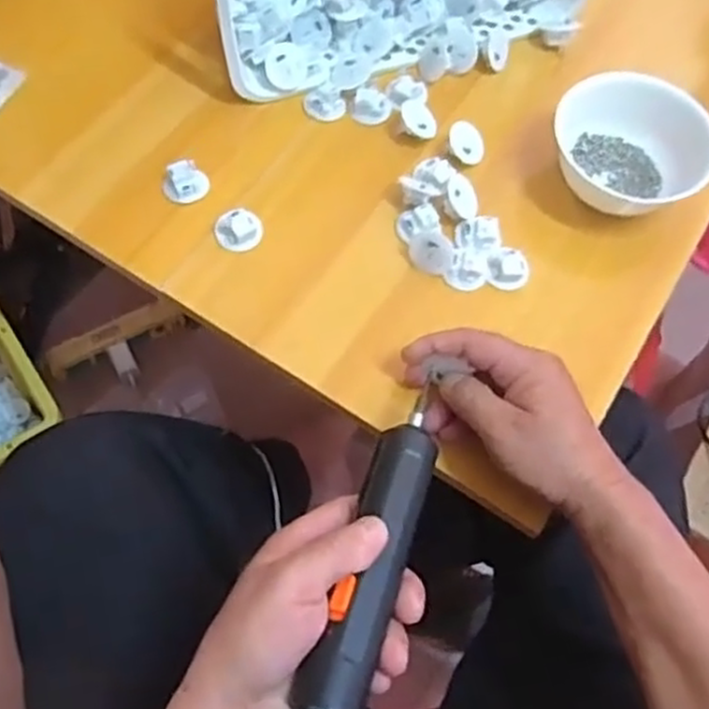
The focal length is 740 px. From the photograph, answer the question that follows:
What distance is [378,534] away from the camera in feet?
1.23

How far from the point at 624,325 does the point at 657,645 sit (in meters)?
0.22

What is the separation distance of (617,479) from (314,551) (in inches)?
6.86

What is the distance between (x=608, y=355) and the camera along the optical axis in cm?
51.5

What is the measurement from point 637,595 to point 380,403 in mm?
189

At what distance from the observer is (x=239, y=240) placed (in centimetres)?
52.8

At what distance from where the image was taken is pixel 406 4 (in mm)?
613

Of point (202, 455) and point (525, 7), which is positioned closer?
point (202, 455)

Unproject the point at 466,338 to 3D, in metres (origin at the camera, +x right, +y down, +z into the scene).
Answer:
(0.066, -0.009, 0.448)

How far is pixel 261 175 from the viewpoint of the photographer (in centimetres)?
55.9

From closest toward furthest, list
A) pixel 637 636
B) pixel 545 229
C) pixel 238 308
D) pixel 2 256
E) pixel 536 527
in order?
pixel 637 636 → pixel 536 527 → pixel 238 308 → pixel 545 229 → pixel 2 256

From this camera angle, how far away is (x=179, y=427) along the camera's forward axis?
0.54 meters

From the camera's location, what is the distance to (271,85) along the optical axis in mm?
586

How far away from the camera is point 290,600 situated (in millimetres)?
345

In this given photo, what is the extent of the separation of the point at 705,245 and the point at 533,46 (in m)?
0.64

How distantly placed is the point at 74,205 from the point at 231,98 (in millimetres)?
150

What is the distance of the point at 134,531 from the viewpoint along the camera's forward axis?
473mm

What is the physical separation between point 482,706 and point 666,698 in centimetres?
15.1

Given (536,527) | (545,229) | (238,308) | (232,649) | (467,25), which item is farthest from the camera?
(467,25)

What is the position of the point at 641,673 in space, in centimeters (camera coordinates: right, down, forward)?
(15.0, 16.8, 39.2)

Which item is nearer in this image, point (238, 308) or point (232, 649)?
point (232, 649)

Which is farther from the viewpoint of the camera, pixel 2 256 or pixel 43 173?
pixel 2 256

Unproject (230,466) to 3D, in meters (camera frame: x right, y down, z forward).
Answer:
(-0.111, 0.100, 0.654)
